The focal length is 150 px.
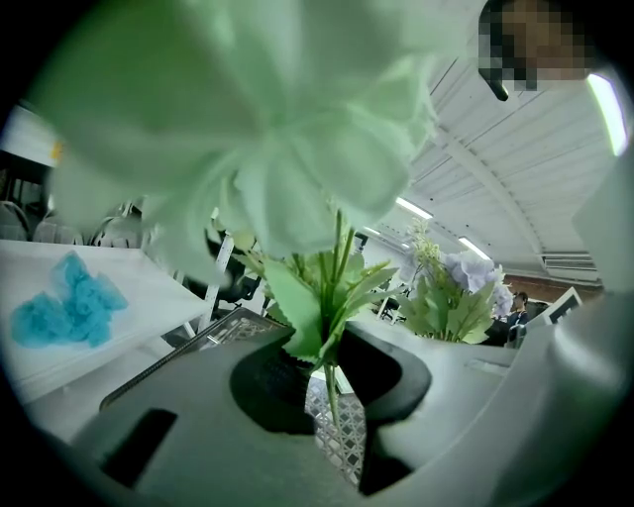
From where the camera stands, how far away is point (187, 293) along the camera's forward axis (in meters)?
0.535

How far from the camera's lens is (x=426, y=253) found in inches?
6.93

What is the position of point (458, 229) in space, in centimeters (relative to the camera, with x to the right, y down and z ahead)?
(335.0, -53.9, 287.1)

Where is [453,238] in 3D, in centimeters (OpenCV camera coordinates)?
(363.1, -36.1, 330.6)

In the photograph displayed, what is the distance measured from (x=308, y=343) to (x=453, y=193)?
3.240m

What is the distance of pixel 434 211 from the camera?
284.0 centimetres

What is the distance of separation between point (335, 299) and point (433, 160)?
105.50 inches

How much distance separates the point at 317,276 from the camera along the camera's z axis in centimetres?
9.8

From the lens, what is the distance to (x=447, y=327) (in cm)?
13.0

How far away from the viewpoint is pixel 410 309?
16.8 centimetres

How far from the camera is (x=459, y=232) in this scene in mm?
2956

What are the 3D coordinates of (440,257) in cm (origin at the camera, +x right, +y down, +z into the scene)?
(15.2, 0.9, 16.0)

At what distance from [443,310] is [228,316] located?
0.655 metres

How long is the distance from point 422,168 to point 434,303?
2768 mm

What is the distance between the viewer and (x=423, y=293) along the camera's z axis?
159mm

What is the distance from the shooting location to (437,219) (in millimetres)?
3047

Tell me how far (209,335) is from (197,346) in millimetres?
64
